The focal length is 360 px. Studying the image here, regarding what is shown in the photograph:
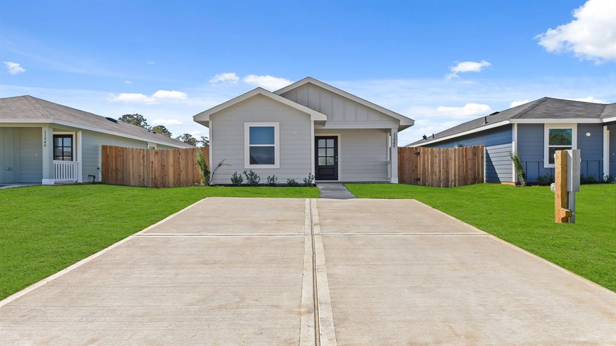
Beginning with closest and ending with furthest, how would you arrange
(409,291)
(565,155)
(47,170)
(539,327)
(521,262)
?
(539,327) → (409,291) → (521,262) → (565,155) → (47,170)

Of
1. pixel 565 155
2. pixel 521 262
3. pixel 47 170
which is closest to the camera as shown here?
pixel 521 262

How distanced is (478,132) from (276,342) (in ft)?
58.4

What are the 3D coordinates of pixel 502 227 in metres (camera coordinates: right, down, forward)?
(3.45, 0.98, 6.33)

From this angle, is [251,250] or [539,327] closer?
[539,327]

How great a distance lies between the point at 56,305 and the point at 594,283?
5.12 meters

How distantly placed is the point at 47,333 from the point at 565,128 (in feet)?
57.5

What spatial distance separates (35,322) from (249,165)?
10637 mm

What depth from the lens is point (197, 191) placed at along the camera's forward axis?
1153 centimetres

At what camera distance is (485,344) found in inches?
95.8

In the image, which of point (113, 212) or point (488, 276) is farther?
point (113, 212)

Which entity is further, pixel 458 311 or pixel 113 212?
pixel 113 212

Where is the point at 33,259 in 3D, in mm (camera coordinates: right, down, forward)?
(-3391, 1068, 4398)

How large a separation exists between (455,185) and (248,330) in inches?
587

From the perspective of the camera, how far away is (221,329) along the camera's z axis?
8.68ft

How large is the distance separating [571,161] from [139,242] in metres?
7.86

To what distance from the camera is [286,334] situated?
2.58 meters

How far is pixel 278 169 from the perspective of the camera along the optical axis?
13.3 m

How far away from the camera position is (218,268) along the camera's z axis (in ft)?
13.5

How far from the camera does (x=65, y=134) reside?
52.2 ft

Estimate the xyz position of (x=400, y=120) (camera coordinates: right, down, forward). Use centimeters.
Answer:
(380, -215, 1452)

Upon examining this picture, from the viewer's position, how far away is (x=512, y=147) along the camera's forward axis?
47.8ft

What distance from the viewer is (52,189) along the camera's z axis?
38.4ft
